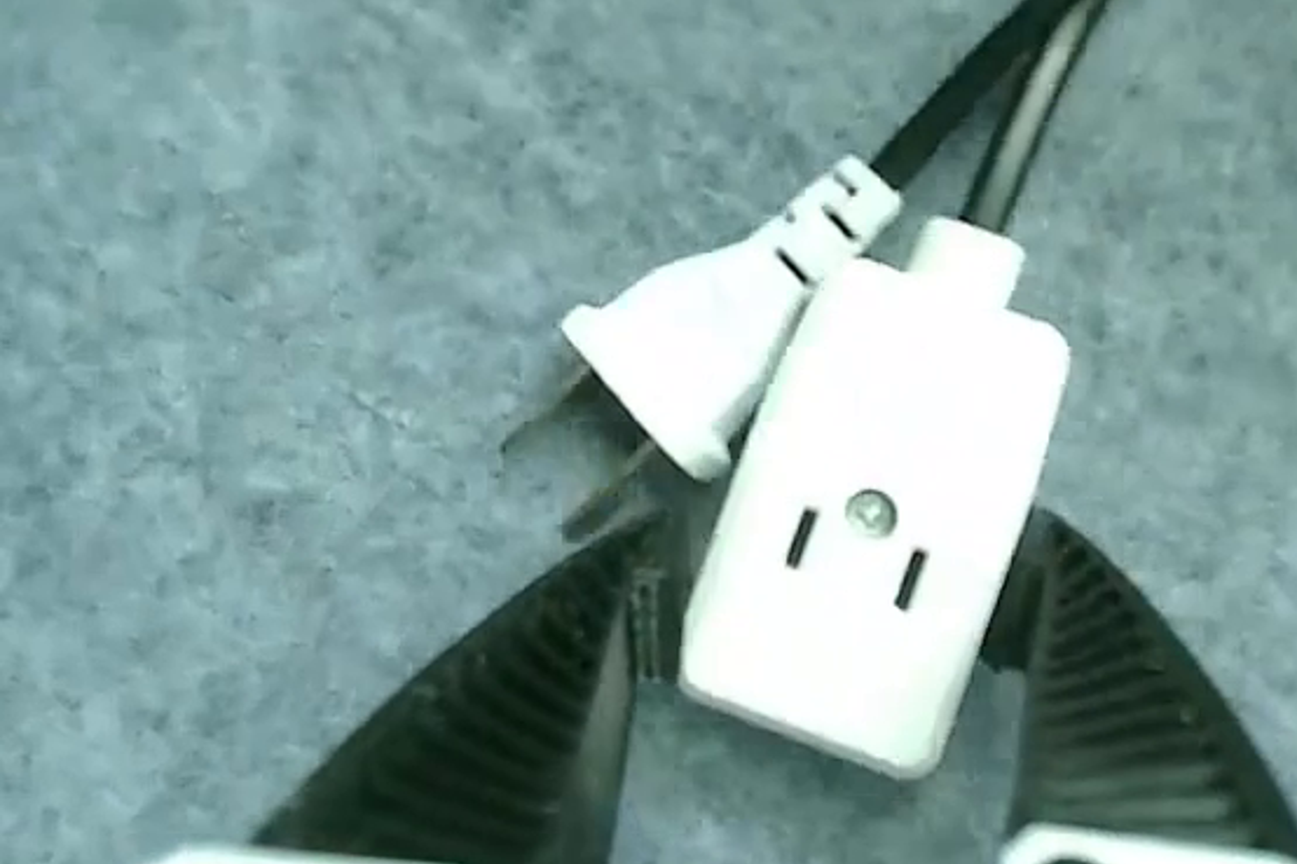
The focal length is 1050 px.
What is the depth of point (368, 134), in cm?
13.1
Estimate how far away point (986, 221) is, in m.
0.119
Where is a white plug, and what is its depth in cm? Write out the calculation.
Pixel: (886, 476)
Opposite edges: (794, 738), (974, 231)
Span in pixels = sqrt((974 - 794)**2 + (738 - 231)**2) = 538 px
True span ~ 5.5 cm
Depth = focal length * true span / span in pixels = 1050 * 5.5 / 538 = 10.7 cm
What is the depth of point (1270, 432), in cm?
12.4
